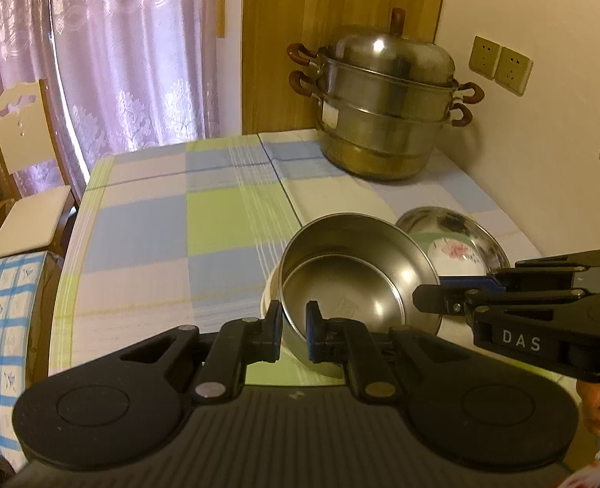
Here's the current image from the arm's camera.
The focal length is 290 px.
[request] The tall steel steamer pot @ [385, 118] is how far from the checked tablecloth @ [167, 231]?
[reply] 40.5 cm
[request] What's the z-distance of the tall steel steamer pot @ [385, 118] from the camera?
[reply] 45.2 cm
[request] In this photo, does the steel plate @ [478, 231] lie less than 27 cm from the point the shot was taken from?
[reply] No
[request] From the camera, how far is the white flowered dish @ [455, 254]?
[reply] 42.6 cm
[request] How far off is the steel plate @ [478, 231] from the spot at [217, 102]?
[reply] 133.8 cm
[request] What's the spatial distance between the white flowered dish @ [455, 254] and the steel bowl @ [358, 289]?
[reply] 29.1 cm
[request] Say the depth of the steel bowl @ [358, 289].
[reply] 22.3 cm
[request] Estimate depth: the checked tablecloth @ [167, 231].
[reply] 42.1 cm
